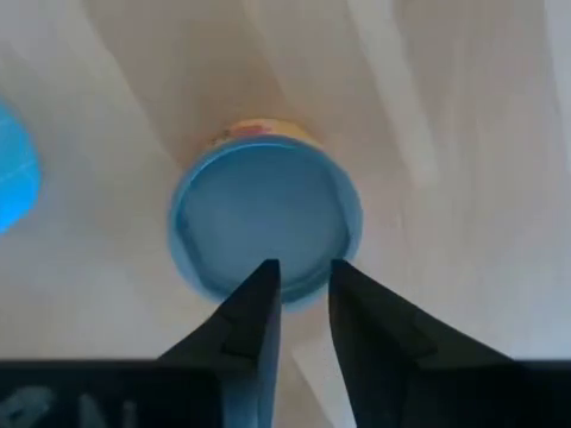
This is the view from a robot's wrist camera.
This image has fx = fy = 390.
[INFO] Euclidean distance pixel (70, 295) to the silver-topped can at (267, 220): 4.0 inches
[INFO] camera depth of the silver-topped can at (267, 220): 5.7 inches
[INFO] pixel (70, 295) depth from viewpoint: 6.7 inches
